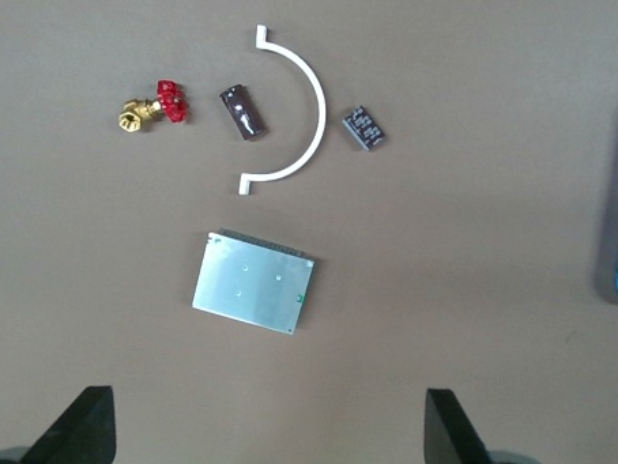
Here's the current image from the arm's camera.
### distance from camera to the white arc-shaped bracket at (321, 112)? Answer in a sentence.
The camera is 621 millimeters from the white arc-shaped bracket at (321, 112).

### Distance of the point at (372, 105) from the lens? Answer in a sentence.
It's 633 millimeters away.

### In this picture, how far from the camera is the point at (282, 121)? Tell me briefly.
640 millimeters or so.

### what depth is the point at (229, 298) at
Tell me briefly.
About 649 millimeters from the camera.

### Compute the depth of the point at (52, 214) in camera coordinates. Answer in a sentence.
It's about 672 millimeters away.

### What is the direct line distance between the point at (68, 174) and the white arc-shaped bracket at (321, 112)? Answer in a sentence.
It comes to 330 millimeters.

### Please tell me the depth of the point at (346, 417) as seen from the camera. Tell me briefly.
Depth: 715 millimeters.

### What's the distance from my viewpoint to the point at (68, 174)? Answer in a sentence.
It's about 661 millimeters away.

